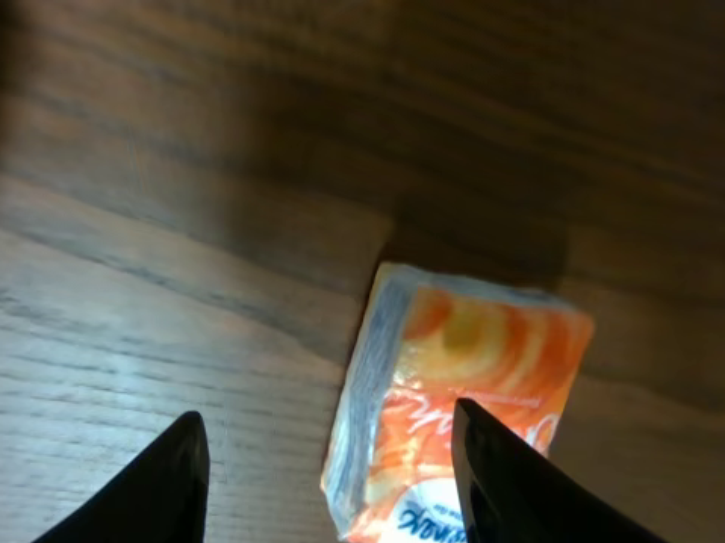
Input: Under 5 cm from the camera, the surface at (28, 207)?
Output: No.
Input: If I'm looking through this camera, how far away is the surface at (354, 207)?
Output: 13.5 cm.
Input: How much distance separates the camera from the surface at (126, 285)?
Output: 12.5 cm.
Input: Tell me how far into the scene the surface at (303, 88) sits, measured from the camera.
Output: 12.4 cm.
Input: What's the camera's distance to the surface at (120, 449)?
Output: 13.5 cm.
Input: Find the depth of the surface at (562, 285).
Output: 15.8 cm.
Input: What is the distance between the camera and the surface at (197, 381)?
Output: 13.6 cm.
